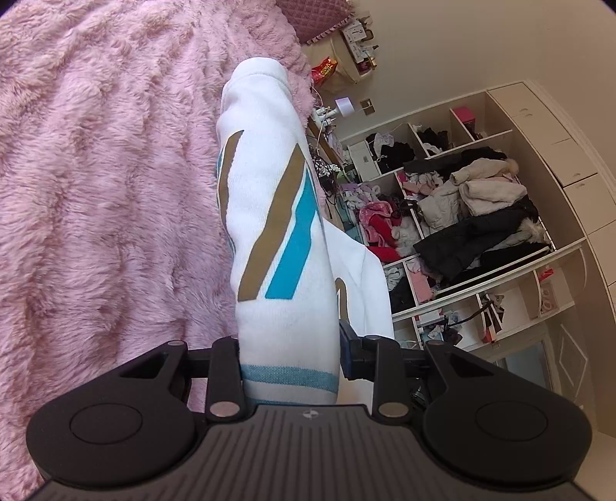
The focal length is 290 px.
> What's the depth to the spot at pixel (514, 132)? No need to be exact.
184 cm
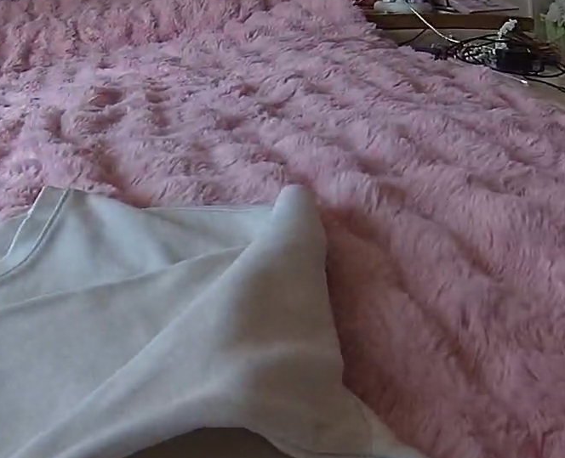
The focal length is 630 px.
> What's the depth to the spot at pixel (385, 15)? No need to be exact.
127 cm
